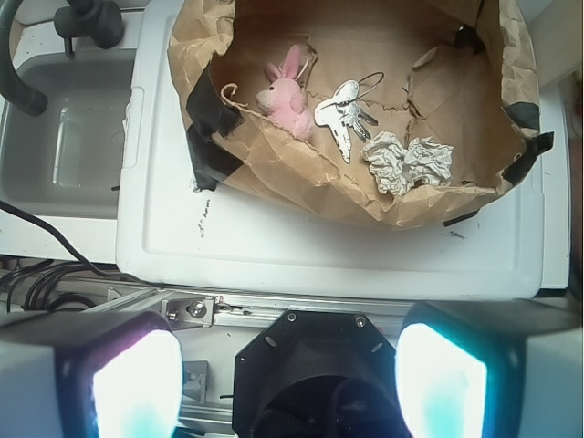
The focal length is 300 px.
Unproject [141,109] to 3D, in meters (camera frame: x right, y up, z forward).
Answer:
(-0.134, 0.113, 0.292)

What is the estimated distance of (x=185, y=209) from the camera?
28.5 cm

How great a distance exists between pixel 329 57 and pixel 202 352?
12.22 inches

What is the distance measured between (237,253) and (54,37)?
0.324 metres

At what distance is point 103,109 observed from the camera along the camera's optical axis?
1.005ft

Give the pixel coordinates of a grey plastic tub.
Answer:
(64, 147)

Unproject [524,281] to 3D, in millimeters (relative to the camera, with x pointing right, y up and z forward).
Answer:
(237, -56, 272)

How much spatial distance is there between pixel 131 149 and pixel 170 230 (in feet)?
0.292

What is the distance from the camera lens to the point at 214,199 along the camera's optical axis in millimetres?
285

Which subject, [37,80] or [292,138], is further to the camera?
[37,80]

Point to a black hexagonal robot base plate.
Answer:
(309,366)

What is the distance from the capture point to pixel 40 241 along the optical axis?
0.295 m

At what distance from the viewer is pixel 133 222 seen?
11.18 inches

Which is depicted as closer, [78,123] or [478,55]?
[478,55]

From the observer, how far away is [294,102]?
9.82 inches

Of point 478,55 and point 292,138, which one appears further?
point 478,55

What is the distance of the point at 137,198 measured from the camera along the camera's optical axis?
0.285m

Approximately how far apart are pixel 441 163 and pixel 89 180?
1.098 feet

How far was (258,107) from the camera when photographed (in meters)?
0.284
